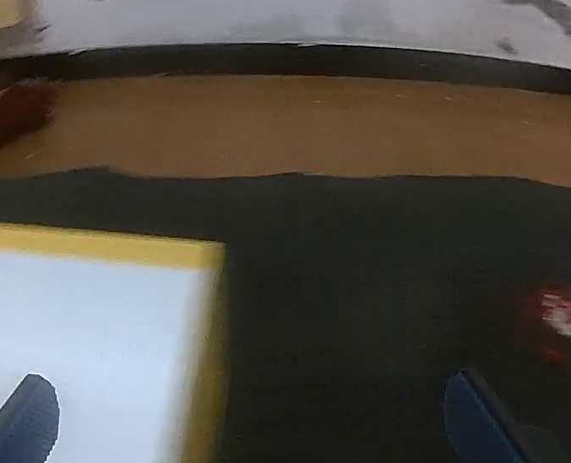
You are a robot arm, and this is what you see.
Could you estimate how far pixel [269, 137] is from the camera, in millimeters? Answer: 1311 mm.
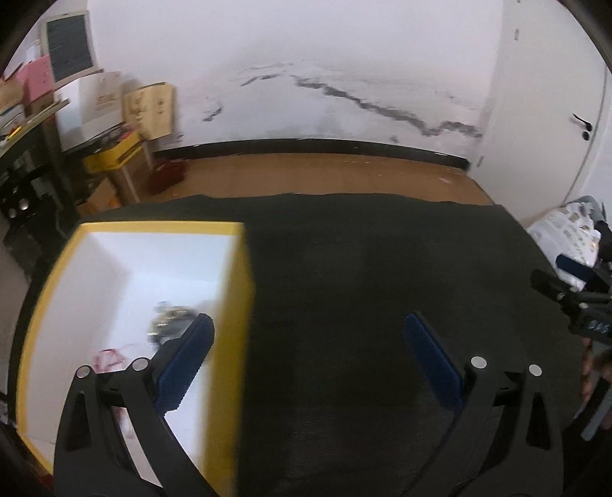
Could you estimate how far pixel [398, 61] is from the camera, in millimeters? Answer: 1042 mm.
